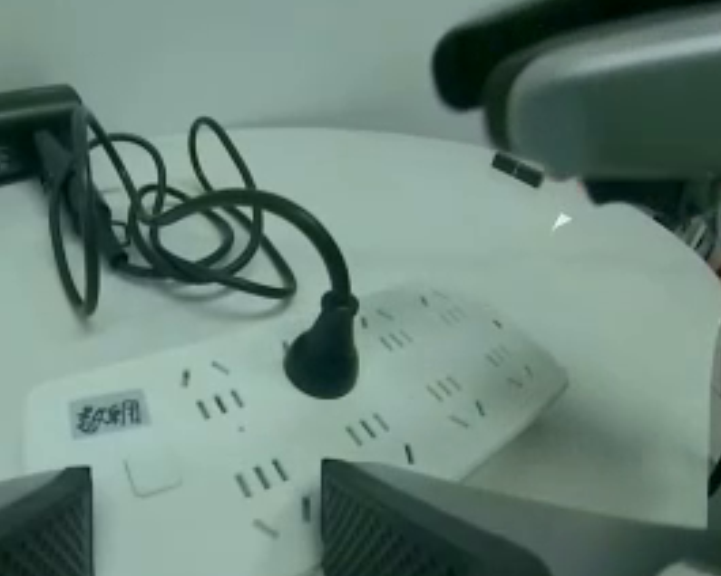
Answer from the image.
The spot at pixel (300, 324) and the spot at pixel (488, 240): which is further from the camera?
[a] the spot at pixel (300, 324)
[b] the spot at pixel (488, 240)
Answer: [b] the spot at pixel (488, 240)
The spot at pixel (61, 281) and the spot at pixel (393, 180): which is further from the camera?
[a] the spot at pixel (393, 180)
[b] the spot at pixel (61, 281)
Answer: [a] the spot at pixel (393, 180)
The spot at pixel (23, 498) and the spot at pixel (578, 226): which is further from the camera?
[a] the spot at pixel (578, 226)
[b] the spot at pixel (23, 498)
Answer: [a] the spot at pixel (578, 226)
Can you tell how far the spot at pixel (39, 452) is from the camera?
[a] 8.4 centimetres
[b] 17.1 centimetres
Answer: [a] 8.4 centimetres
